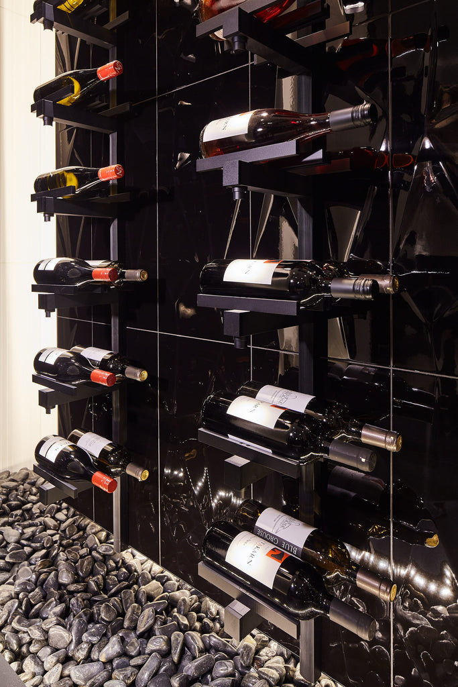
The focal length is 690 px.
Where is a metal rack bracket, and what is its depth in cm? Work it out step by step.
Position in the image: (251, 452)
Edge pixels: (197, 431), (300, 473)
Span in the image = sqrt((300 - 197)**2 + (473 - 431)**2) = 111 px
Real span ~ 17.4 cm
Distance = focal length * real span / span in the image = 690 * 17.4 / 111 = 108.2 cm
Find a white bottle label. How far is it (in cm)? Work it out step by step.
Position in the image: (255, 558)
Edge pixels: (231, 543), (277, 571)
Span in the image = sqrt((277 - 231)**2 + (571 - 543)**2) = 54 px
Real span ~ 8.5 cm
Distance = focal length * real span / span in the image = 690 * 8.5 / 54 = 108.6 cm
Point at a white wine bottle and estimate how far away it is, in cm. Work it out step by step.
Position in the image: (278, 127)
Edge pixels: (200, 139), (375, 113)
Span in the image = sqrt((375 - 200)**2 + (139 - 113)**2) = 177 px
Real span ~ 27.4 cm
Distance = focal length * real span / span in the image = 690 * 27.4 / 177 = 106.8 cm
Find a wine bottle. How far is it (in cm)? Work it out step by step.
Position in the image: (285, 280)
Edge pixels: (200, 275), (377, 286)
Span in the image = sqrt((377 - 200)**2 + (286 - 275)**2) = 177 px
Real span ~ 26.6 cm
Distance = focal length * real span / span in the image = 690 * 26.6 / 177 = 103.7 cm
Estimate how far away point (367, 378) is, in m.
1.112
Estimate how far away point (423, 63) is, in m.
1.000
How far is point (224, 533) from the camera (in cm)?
116.2
